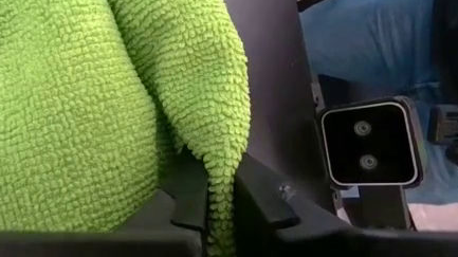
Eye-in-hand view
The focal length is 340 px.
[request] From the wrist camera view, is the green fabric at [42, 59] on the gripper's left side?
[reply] yes
